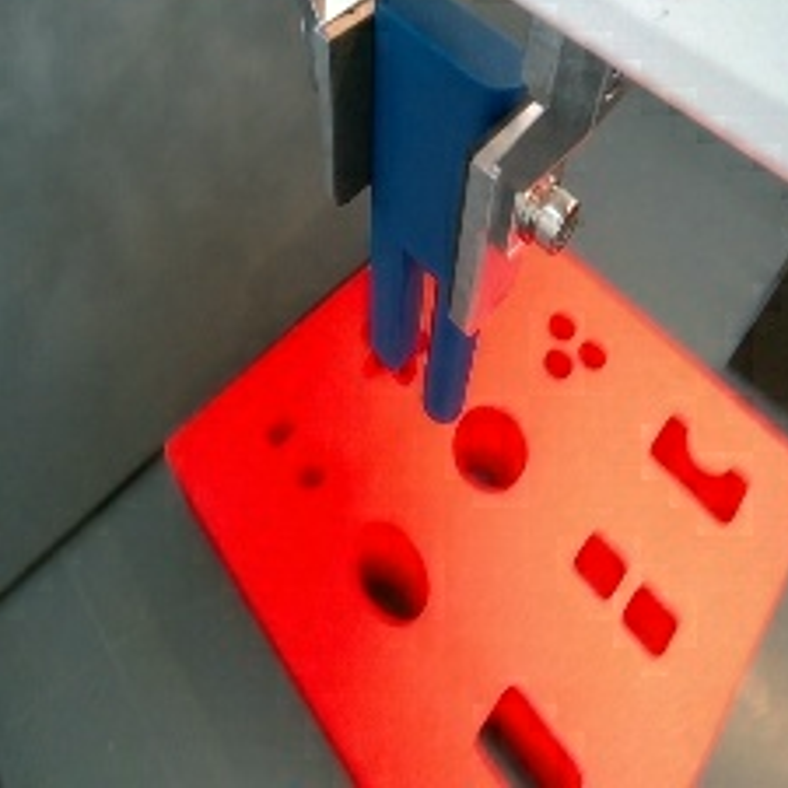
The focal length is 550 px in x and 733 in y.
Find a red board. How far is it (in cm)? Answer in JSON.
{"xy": [572, 579], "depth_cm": 23.7}
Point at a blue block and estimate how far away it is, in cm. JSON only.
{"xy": [446, 78], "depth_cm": 12.2}
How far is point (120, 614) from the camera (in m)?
0.27
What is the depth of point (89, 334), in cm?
29.1
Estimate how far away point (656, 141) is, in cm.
46.9
